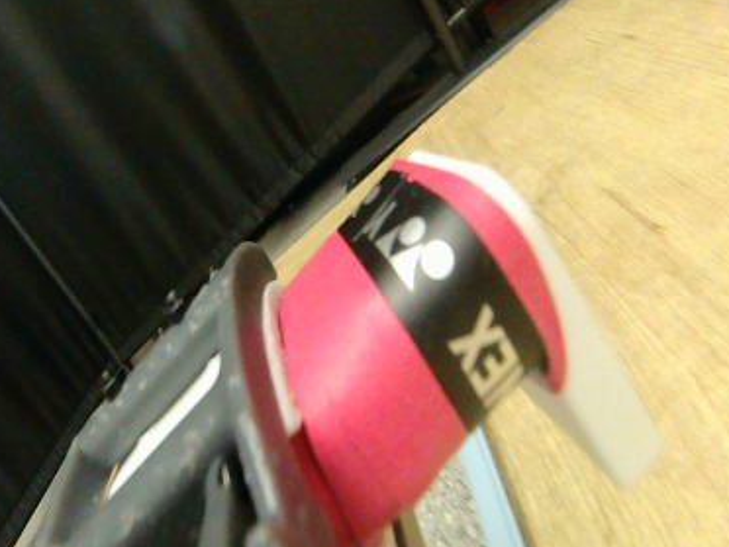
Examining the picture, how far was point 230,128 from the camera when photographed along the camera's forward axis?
0.631 m

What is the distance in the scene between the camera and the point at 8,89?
551mm

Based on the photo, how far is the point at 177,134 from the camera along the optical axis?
0.620 m

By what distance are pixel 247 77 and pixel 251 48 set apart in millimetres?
32

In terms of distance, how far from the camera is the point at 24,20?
1.729ft

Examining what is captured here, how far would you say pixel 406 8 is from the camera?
622mm

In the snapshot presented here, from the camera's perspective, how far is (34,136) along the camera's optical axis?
581 mm

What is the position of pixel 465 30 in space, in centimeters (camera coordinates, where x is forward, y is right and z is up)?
(64.2, 10.9, 26.4)

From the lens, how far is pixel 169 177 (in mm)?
639

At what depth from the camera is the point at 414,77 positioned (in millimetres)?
649

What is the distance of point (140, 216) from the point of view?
651 millimetres

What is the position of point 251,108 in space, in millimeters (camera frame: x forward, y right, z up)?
(628, -123, 183)

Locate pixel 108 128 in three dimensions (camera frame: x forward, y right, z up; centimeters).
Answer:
(59.7, -28.3, 15.8)
